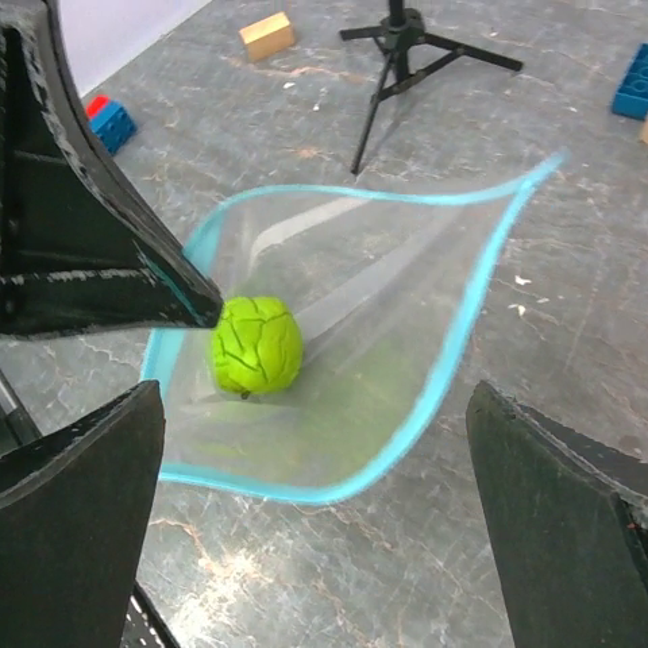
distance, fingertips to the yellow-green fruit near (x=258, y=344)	241 mm
